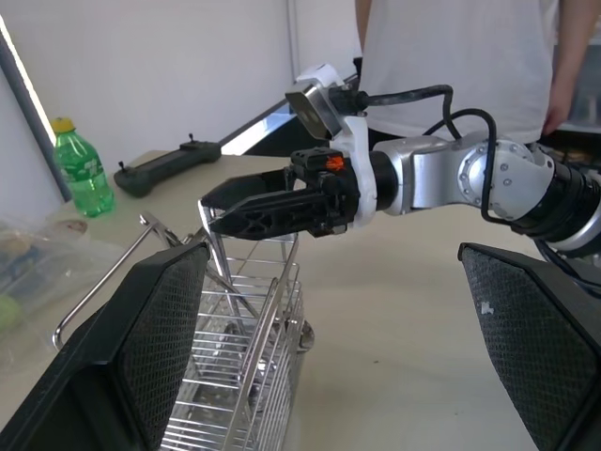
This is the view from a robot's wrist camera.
1. Please identify which of pixel (92, 257) and pixel (556, 203) is nearest the camera.
pixel (556, 203)
2. What's the range from the camera to pixel (279, 420)? (in centimetres)
27.2
3. From this vantage point, how far off is pixel (412, 154)? (in centimetres)
27.2
4. Which object, pixel (530, 426) or pixel (369, 57), has more distance to the camera?
pixel (369, 57)
5. Report the depth value at pixel (282, 388). (in centimetres)
27.6
